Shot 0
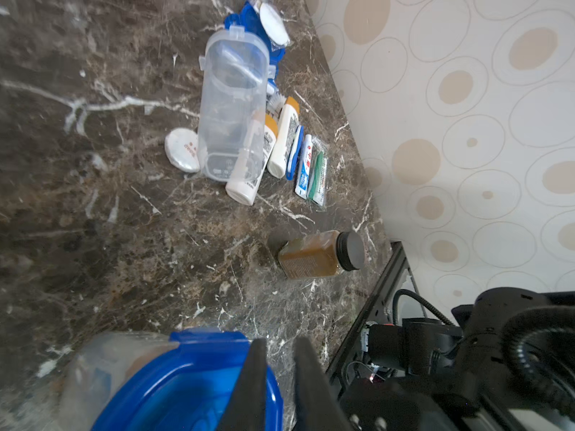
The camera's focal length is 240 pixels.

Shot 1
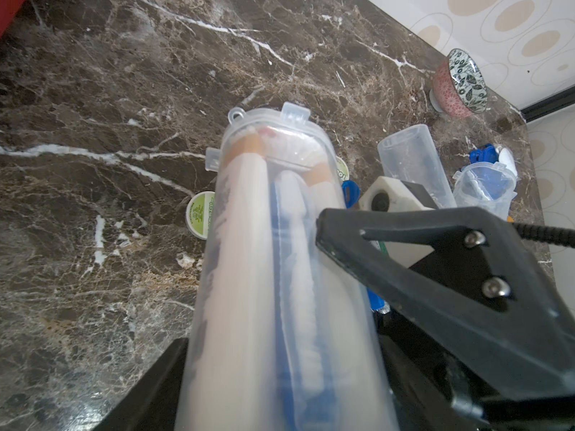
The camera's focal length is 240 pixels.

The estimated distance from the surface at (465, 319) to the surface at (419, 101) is 49.1 centimetres.
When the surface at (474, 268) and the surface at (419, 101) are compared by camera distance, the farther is the surface at (419, 101).
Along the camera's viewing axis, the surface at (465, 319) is 7.5 centimetres out.
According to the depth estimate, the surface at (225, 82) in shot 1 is 28.2 centimetres from the camera.
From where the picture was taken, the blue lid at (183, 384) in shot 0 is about 8.6 centimetres away.
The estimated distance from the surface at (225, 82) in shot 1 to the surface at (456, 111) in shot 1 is 40.7 centimetres.
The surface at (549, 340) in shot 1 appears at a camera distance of 7.2 centimetres.
